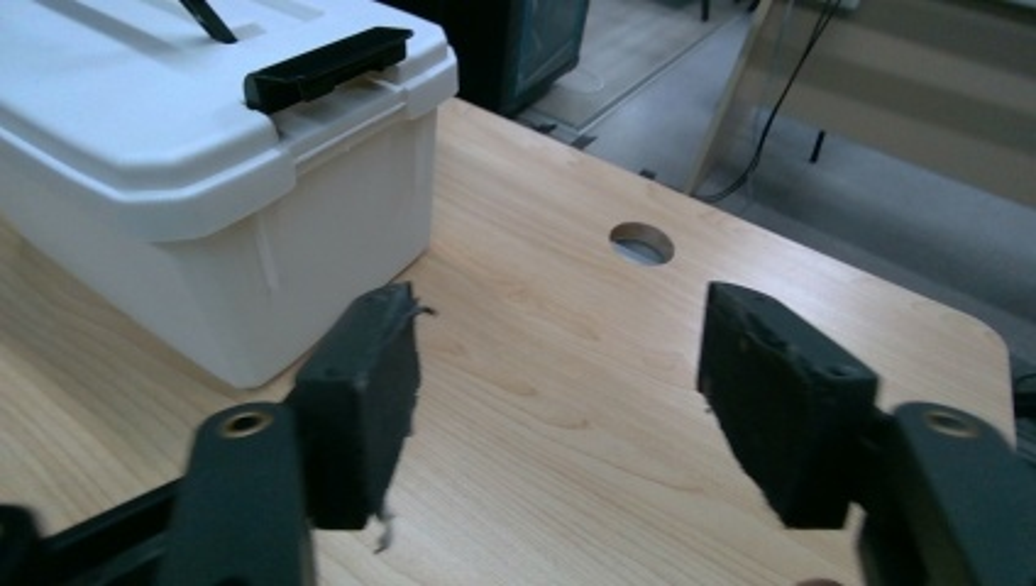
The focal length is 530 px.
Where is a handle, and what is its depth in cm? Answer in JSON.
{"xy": [291, 81], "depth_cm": 18.7}
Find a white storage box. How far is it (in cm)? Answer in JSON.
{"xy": [230, 213], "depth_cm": 18.9}
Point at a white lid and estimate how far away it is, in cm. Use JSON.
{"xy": [123, 113], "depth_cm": 18.4}
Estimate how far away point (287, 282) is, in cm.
24.6
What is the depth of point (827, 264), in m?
0.406
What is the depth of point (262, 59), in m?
0.223
